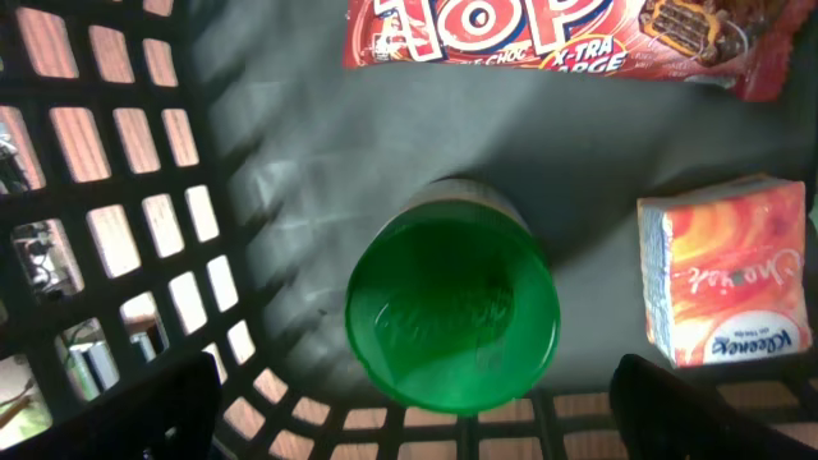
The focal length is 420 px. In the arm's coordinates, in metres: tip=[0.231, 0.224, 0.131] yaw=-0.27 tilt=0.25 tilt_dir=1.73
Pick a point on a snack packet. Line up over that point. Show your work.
Snack packet: pixel (717, 42)
Where the gripper would land: (419, 320)
Offset right in the picture ~ 0.105 m
Offset up in the picture ~ 0.089 m
Picture right, in the arm's axes = (cos(yaw), sin(yaw)) = (cos(-0.27), sin(-0.27)) = (0.964, -0.267)
Picture up, in the arm's axes = (-sin(yaw), cos(yaw)) = (0.267, 0.964)
Move = offset right * picture right + offset up * picture up = 0.105 * (0.964, -0.267) + 0.089 * (0.267, 0.964) = (0.125, 0.058) m
New position = tip + move = (0.231, 0.224) + (0.125, 0.058) = (0.356, 0.282) m
Length of the move = sqrt(0.125**2 + 0.058**2) = 0.138 m
Lined up already (within 0.02 m)? 0.138 >= 0.02, so no
